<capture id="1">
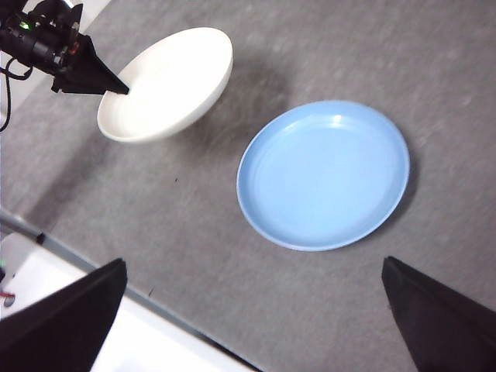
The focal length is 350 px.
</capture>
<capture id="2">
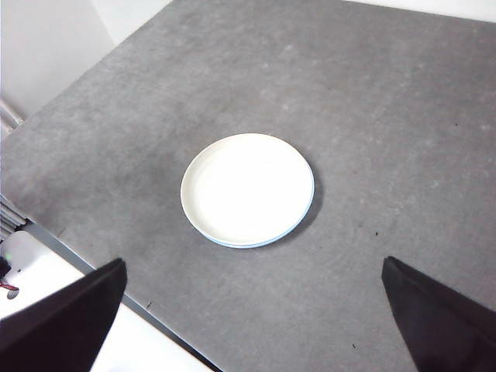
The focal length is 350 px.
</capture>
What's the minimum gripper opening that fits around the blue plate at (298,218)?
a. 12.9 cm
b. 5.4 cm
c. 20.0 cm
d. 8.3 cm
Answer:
c.
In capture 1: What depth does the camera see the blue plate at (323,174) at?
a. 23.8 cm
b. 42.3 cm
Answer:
b.
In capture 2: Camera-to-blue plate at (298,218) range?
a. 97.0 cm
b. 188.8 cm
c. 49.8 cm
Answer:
c.
